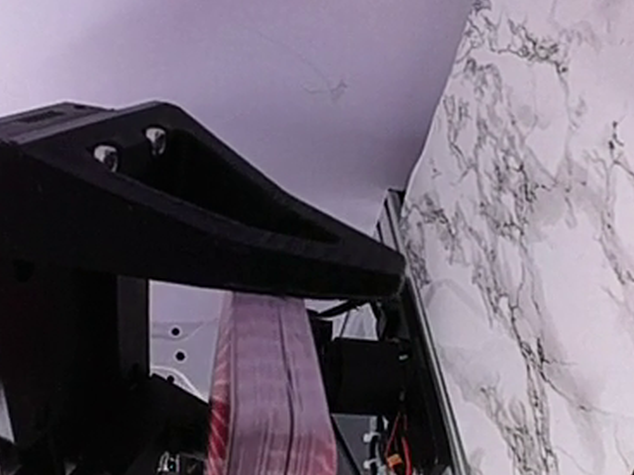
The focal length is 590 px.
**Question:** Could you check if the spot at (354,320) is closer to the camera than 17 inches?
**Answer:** no

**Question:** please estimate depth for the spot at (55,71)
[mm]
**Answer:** Looks like 530 millimeters.

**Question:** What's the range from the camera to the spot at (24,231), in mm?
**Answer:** It's 100 millimeters away.

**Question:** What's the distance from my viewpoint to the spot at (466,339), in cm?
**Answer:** I'd estimate 38.5 centimeters.

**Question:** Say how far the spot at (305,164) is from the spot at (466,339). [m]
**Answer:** Looks like 0.288 meters.

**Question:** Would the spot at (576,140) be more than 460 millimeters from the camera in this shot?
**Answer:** no

